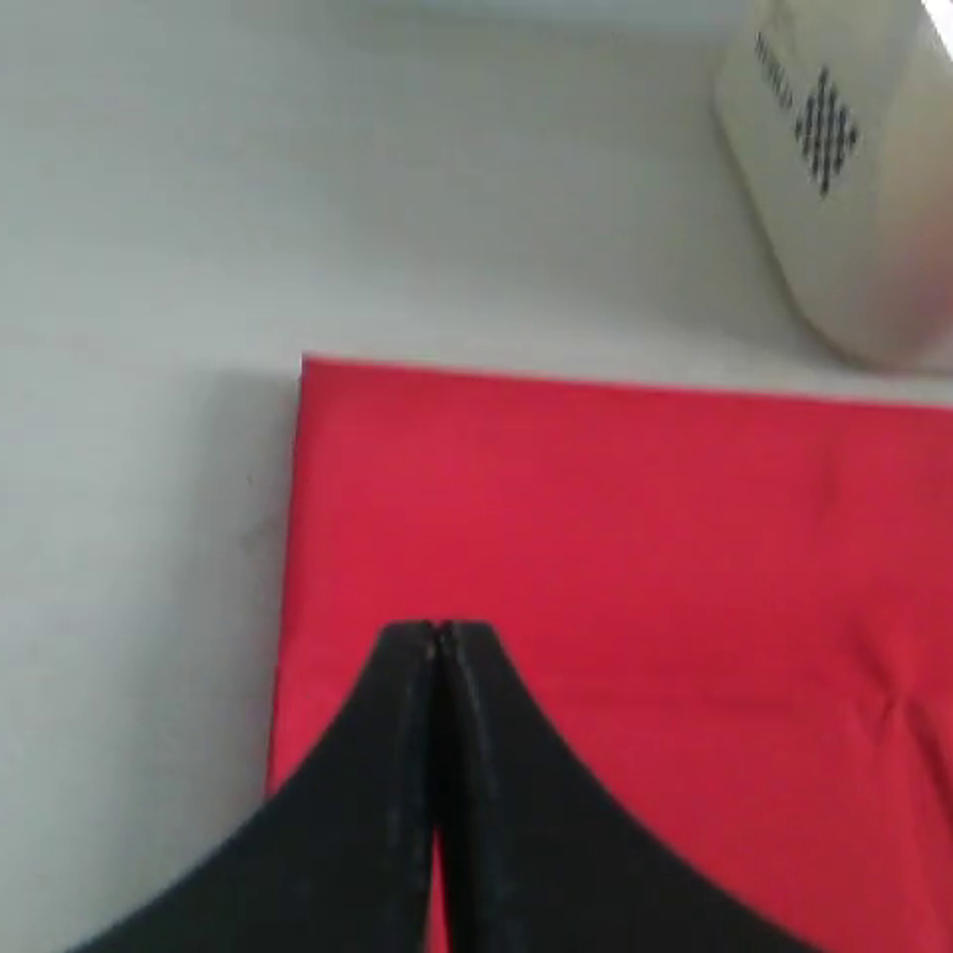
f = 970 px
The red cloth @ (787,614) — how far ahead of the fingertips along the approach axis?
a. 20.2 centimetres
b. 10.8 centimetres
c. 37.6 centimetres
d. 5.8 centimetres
a. 20.2 centimetres
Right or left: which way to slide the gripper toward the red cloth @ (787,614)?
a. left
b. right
b. right
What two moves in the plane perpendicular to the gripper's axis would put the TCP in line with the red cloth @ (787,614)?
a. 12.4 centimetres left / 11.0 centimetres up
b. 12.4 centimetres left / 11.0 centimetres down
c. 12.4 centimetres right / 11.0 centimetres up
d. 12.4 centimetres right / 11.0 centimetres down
d. 12.4 centimetres right / 11.0 centimetres down
